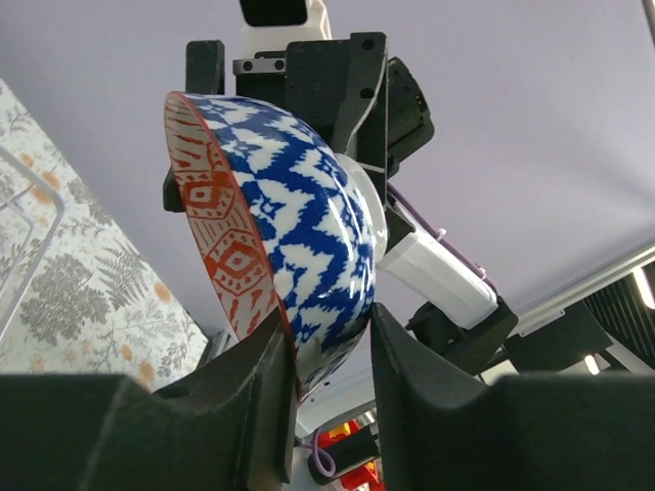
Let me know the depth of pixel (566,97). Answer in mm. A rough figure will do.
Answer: Approximately 748 millimetres.
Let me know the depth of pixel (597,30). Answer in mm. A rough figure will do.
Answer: Approximately 711 millimetres.
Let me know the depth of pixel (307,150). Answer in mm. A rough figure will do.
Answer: Approximately 127 millimetres.
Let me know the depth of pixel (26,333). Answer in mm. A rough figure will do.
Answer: Approximately 468 millimetres.
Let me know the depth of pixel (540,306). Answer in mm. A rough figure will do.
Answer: Approximately 870 millimetres.
